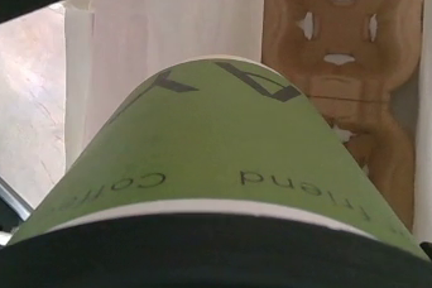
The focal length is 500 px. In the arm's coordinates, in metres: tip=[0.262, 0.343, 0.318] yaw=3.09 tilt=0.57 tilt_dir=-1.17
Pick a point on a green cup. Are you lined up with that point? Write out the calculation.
Green cup: pixel (214, 147)
Spot straight below the gripper: (203, 272)
Gap right in the image ≈ 0.006 m
Gap up in the image ≈ 0.024 m
Image right, in the arm's axes = (cos(yaw), sin(yaw)) = (cos(3.09), sin(3.09)) = (-0.999, 0.052)
Image up, in the arm's axes = (-sin(yaw), cos(yaw)) = (-0.052, -0.999)
Move = gap right × image right + gap up × image up = 0.006 × (-0.999, 0.052) + 0.024 × (-0.052, -0.999) = (-0.007, -0.024) m
New position = tip + move = (0.262, 0.343) + (-0.007, -0.024) = (0.255, 0.319) m
Length of the move = √((-0.007)² + (-0.024)²) = 0.025 m
Lined up (within 0.02 m)? 0.025 ≥ 0.02, so no
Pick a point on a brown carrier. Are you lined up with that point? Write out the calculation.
Brown carrier: pixel (340, 20)
Spot straight below the gripper: (203, 272)
Gap right in the image ≈ 0.026 m
Gap up in the image ≈ 0.090 m
Image right, in the arm's axes = (cos(yaw), sin(yaw)) = (cos(3.09), sin(3.09)) = (-0.999, 0.052)
Image up, in the arm's axes = (-sin(yaw), cos(yaw)) = (-0.052, -0.999)
Move = gap right × image right + gap up × image up = 0.026 × (-0.999, 0.052) + 0.090 × (-0.052, -0.999) = (-0.031, -0.089) m
New position = tip + move = (0.262, 0.343) + (-0.031, -0.089) = (0.231, 0.254) m
Length of the move = √((-0.031)² + (-0.089)²) = 0.094 m
Lined up (within 0.02 m)? 0.094 ≥ 0.02, so no
